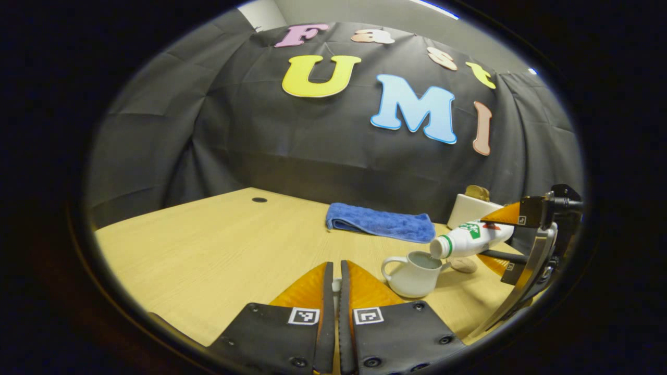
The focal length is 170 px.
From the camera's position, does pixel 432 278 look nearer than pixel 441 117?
Yes

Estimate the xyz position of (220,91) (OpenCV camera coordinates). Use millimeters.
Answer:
(-597, -590, 563)

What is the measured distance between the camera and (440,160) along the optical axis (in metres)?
0.598

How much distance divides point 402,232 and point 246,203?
0.525 m

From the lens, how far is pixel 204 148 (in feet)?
2.038

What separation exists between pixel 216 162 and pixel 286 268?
72.8cm

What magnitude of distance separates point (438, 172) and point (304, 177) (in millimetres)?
582

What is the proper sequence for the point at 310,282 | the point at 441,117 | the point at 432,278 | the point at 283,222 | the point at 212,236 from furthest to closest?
1. the point at 441,117
2. the point at 283,222
3. the point at 212,236
4. the point at 432,278
5. the point at 310,282

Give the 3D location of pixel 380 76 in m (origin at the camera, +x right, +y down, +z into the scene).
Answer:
(0.223, -0.617, 0.590)

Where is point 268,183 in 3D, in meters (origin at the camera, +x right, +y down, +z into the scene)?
(-0.303, -0.035, 0.722)

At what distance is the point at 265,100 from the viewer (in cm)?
60.3

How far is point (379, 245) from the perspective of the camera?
1.266 feet

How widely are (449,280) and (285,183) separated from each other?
705 millimetres

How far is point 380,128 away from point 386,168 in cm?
19.3

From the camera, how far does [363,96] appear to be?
61.3 cm

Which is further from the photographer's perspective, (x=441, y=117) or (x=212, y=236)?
(x=441, y=117)

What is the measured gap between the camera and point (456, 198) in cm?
60.8

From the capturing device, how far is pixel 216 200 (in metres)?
0.475

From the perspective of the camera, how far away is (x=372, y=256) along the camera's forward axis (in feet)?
1.065

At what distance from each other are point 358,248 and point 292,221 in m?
0.204

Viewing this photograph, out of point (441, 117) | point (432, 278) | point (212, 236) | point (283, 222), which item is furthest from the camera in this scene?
point (441, 117)

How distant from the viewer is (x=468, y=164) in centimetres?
57.6

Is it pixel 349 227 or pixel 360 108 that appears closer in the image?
pixel 349 227
